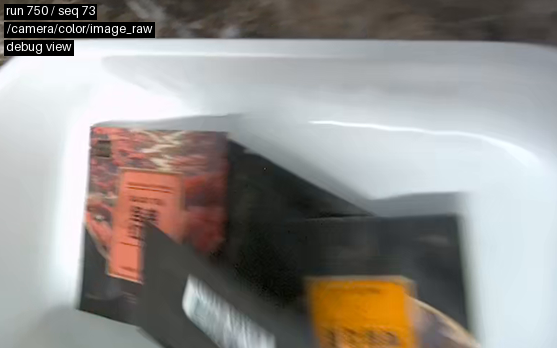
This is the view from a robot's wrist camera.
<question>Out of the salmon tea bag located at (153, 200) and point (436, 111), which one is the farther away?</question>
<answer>salmon tea bag located at (153, 200)</answer>
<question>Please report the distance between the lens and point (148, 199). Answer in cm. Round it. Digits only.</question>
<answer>22</answer>
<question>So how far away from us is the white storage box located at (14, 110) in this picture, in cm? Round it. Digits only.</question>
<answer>19</answer>
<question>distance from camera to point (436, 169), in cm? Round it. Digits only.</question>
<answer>21</answer>
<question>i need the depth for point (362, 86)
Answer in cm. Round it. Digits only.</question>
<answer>18</answer>
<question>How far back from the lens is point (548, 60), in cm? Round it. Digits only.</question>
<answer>15</answer>
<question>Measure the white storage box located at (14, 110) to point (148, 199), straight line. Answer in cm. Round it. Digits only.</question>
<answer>7</answer>
